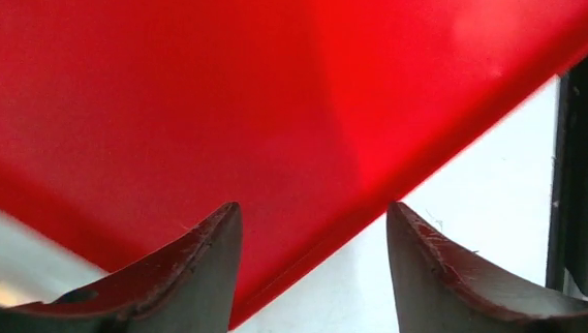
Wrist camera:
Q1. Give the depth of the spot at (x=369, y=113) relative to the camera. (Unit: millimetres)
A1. 165 millimetres

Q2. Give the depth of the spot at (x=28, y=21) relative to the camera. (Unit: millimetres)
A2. 157 millimetres

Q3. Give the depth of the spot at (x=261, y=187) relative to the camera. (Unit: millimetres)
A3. 185 millimetres

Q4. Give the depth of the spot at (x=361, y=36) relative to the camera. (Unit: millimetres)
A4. 151 millimetres

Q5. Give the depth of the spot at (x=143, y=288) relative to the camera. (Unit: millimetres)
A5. 80 millimetres

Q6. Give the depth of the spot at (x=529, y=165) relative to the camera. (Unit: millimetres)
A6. 172 millimetres

